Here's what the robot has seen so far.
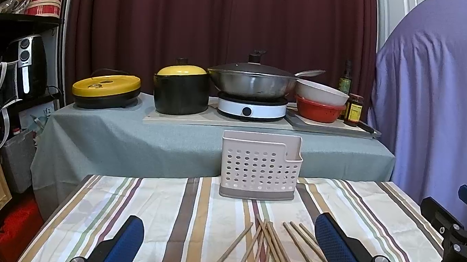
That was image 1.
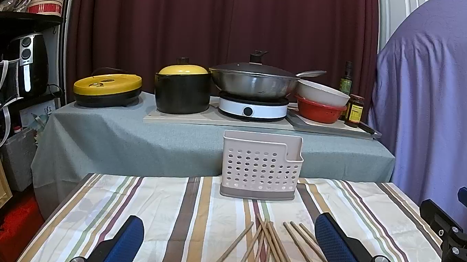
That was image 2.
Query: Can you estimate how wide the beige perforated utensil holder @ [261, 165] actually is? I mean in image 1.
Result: 18.6 cm
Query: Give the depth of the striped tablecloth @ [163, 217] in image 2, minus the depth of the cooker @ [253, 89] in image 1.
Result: -21.7 cm
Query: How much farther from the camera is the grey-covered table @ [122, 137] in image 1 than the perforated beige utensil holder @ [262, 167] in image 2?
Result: 14.4 cm
